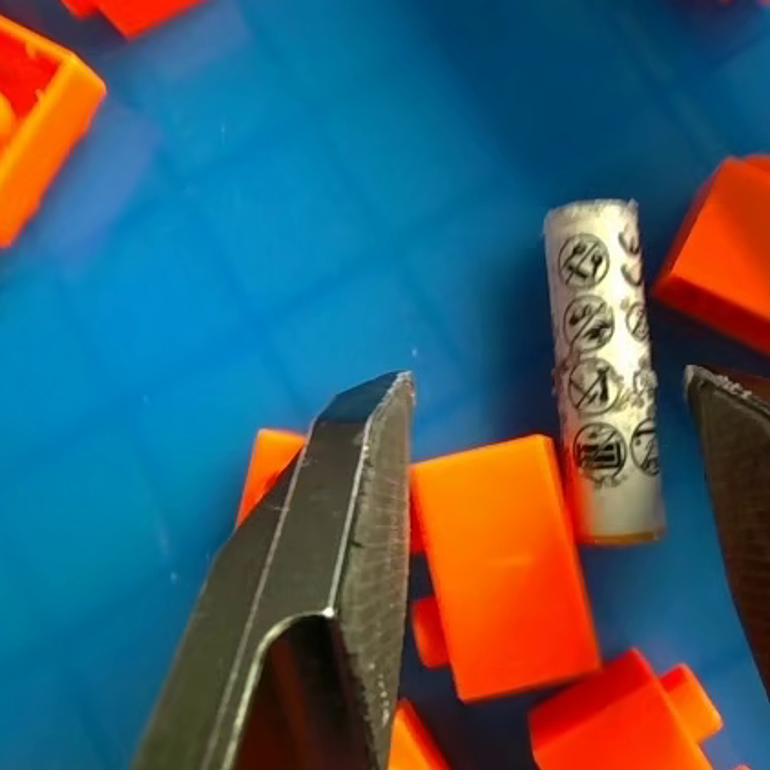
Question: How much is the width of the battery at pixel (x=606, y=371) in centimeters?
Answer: 1.4 cm

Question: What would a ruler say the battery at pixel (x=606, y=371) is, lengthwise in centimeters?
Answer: 4.9 cm

